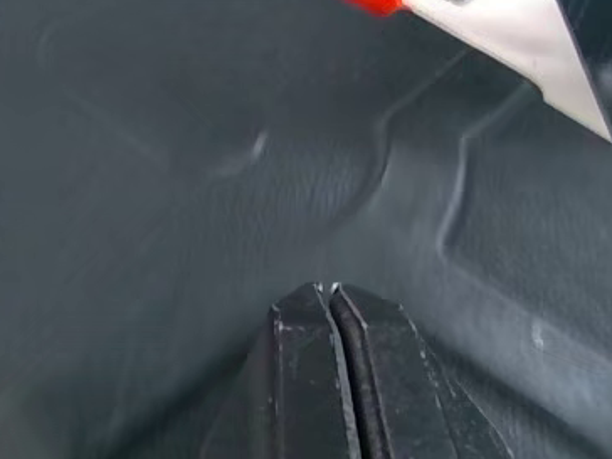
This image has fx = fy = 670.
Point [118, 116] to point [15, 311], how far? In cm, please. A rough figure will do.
5
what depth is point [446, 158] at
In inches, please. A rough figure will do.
5
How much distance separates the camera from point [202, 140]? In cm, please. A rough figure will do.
14
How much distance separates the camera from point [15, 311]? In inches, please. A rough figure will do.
4
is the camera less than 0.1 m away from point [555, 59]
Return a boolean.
false
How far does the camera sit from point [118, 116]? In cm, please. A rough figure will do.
14
